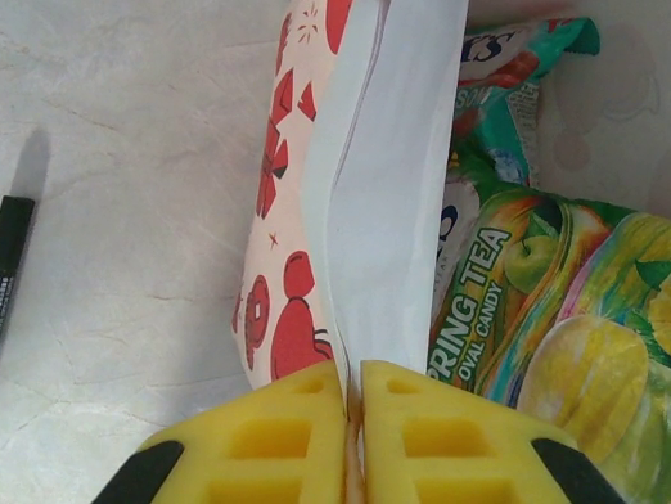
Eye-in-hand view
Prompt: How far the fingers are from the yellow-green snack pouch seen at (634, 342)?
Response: 98 millimeters

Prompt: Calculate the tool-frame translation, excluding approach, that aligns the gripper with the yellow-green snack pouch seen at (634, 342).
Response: 82 millimeters right, then 30 millimeters down

